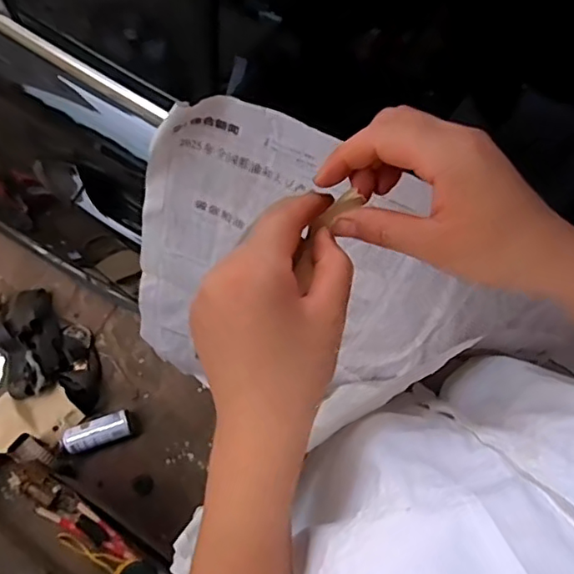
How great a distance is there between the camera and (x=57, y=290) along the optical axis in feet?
5.16

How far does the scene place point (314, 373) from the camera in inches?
11.23

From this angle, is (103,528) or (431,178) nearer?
(431,178)

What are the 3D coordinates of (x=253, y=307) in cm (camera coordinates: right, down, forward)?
(-1.6, 1.0, 27.0)

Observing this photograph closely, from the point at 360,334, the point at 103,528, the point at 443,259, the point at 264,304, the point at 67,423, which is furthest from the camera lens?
the point at 67,423

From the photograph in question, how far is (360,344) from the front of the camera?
0.57 metres

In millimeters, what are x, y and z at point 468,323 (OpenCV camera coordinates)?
(160, 32, 502)

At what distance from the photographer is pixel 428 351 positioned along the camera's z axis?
1.783ft

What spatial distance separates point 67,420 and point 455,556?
1.37 metres

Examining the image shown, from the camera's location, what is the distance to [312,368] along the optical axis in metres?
0.28

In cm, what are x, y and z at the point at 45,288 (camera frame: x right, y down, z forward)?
(-66.4, 0.3, 156.9)

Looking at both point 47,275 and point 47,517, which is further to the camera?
point 47,275

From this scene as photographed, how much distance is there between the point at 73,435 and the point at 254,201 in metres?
1.08

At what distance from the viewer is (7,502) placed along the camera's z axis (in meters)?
0.98

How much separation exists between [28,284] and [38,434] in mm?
409

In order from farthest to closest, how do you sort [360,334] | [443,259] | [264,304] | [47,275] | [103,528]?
[47,275] > [103,528] > [360,334] > [443,259] > [264,304]

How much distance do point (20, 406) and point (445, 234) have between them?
1.42 meters

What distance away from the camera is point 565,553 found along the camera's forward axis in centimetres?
21.2

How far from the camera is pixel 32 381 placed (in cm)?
143.1

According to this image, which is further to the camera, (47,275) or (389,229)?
(47,275)

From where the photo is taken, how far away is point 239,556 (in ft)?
0.93

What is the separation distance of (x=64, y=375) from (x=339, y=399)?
1040 millimetres

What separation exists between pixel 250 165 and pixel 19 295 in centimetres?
123.7
